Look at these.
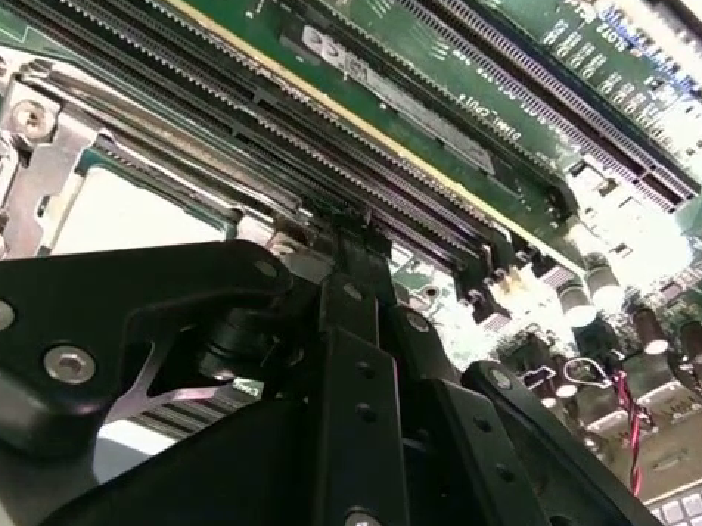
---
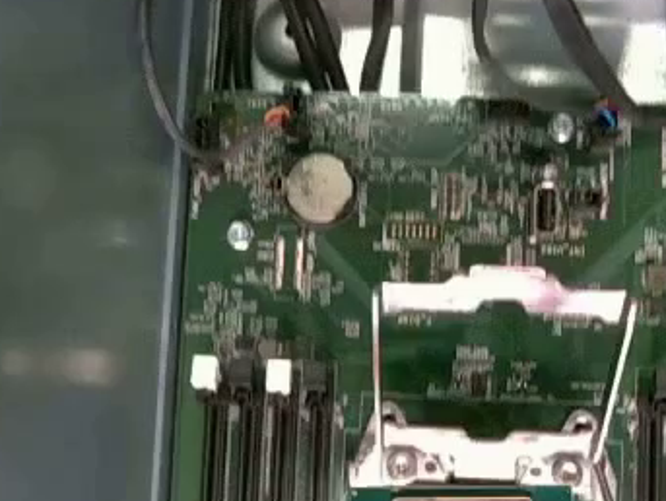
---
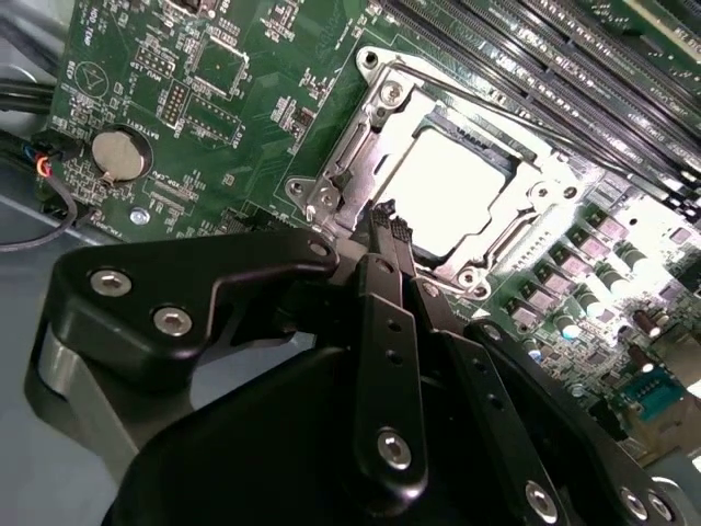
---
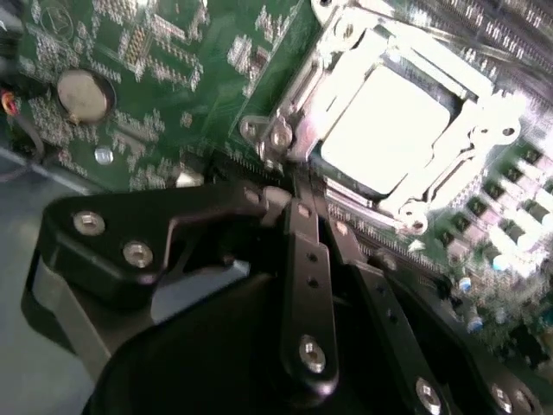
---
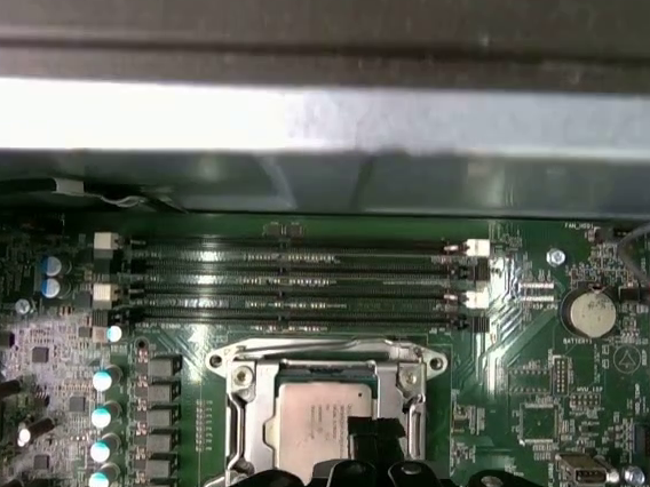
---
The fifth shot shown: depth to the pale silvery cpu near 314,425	18.5 centimeters.
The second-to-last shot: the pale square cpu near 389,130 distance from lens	13.8 centimeters.
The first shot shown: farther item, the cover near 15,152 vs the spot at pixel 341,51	The cover near 15,152.
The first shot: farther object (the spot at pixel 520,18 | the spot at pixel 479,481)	The spot at pixel 520,18.
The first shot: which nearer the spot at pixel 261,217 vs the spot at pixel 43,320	The spot at pixel 43,320.
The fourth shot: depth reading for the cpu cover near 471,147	14.4 centimeters.
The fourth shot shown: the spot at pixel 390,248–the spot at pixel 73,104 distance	16.1 centimeters.
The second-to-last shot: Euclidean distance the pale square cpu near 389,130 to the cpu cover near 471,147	3.8 centimeters.
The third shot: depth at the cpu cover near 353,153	16.2 centimeters.
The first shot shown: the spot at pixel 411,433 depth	10.1 centimeters.
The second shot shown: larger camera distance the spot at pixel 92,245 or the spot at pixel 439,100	The spot at pixel 439,100.
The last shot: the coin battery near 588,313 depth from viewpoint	18.8 centimeters.
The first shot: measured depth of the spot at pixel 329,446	7.4 centimeters.
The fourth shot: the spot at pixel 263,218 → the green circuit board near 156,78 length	7.6 centimeters.
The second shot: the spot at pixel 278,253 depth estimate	23.1 centimeters.
